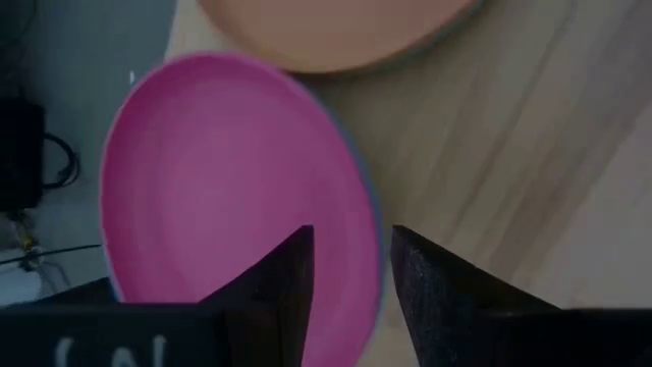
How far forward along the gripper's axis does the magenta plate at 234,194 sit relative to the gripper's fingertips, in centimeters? 8.7
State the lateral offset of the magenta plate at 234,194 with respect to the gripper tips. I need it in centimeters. 6.6 left
